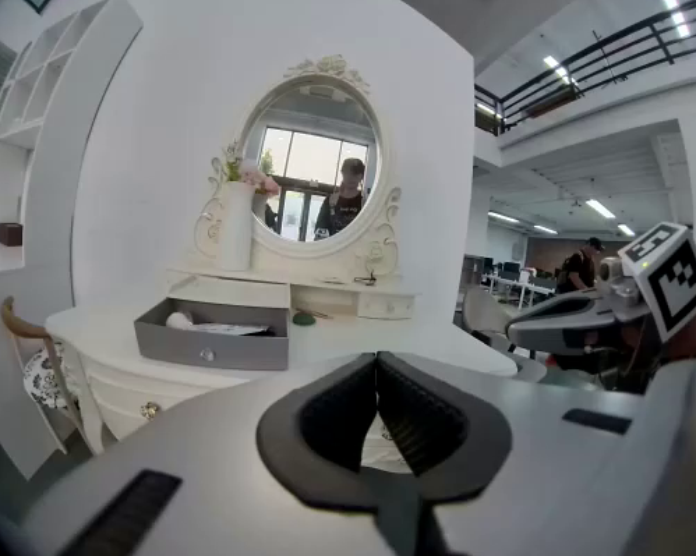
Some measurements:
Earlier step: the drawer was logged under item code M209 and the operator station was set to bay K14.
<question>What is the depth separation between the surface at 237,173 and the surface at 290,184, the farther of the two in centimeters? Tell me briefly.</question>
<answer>I'd say 16 centimetres.</answer>
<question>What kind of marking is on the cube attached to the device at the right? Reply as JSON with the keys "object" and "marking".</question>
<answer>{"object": "cube", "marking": "black-and-white square marker patterns"}</answer>
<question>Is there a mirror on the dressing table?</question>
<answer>Yes, there is.</answer>
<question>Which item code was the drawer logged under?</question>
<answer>M209</answer>
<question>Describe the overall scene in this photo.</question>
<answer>A gripper with dark jaws is in front of a white vanity table against a pale wall, with an ornate mirror, a vase of flowers and an open grey drawer-like box. A person is reflected in the mirror. On the right, another person and a second device are visible in a large room with desks and an upper level with a railing.</answer>
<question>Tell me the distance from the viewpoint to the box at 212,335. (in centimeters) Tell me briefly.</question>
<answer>It's 28 centimetres away.</answer>
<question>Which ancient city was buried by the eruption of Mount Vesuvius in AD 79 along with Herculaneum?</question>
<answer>Pompeii was buried by the eruption along with Herculaneum.</answer>
